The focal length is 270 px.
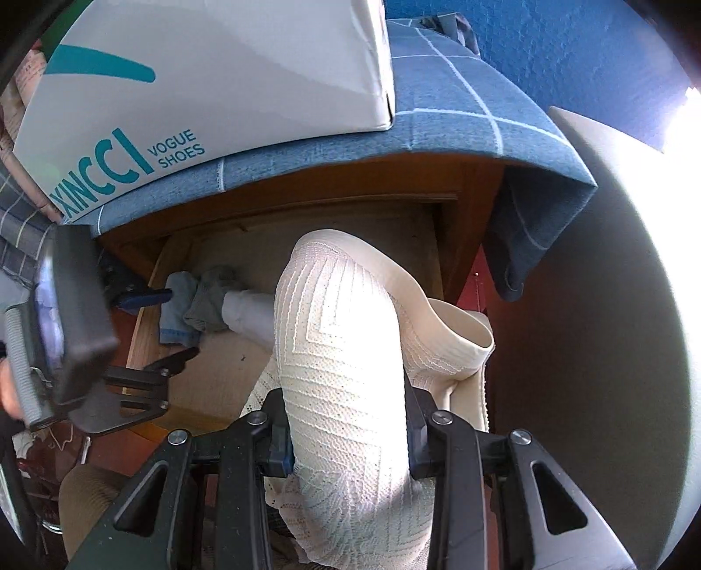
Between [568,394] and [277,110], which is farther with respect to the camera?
[568,394]

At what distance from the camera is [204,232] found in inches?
15.44

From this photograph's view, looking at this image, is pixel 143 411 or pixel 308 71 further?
pixel 143 411

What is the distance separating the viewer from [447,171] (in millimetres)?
159

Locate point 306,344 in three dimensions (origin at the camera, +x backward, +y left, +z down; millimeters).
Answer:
(-83, 14, 15)

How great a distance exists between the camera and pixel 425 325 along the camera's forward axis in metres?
0.112

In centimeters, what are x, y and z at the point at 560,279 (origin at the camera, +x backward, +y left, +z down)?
(-19.6, -19.7, -1.6)

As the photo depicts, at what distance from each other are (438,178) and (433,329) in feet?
0.372

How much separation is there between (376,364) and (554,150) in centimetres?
12.3

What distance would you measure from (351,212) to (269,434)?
0.325m

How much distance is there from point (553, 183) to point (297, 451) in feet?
0.569

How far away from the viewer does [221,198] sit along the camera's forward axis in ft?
0.619

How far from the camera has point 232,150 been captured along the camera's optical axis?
10.3 cm

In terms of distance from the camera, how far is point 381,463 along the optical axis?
0.063 m

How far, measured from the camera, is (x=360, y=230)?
0.351 metres

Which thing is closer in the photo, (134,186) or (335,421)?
(335,421)

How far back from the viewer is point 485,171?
0.150 m
